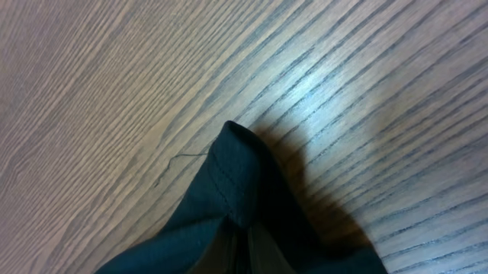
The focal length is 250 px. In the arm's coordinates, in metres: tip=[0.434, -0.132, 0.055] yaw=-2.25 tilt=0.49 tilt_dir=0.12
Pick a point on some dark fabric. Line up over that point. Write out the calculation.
Dark fabric: pixel (238, 194)
Going straight down, the gripper lands at: (276, 186)
Gap right in the image ≈ -0.022 m
Gap up in the image ≈ -0.006 m
Image right, in the arm's axes = (cos(yaw), sin(yaw)) = (cos(-2.25), sin(-2.25)) = (-0.628, -0.778)
Image up, in the arm's axes = (-sin(yaw), cos(yaw)) = (0.778, -0.628)
Move = gap right * image right + gap up * image up = -0.022 * (-0.628, -0.778) + (-0.006) * (0.778, -0.628) = (0.009, 0.021) m
Goal = tip + move = (0.434, -0.132) + (0.009, 0.021) = (0.443, -0.111) m
Distance to move = sqrt(0.009^2 + 0.021^2) = 0.023 m
Lined up already (within 0.02 m)? 0.023 >= 0.02, so no
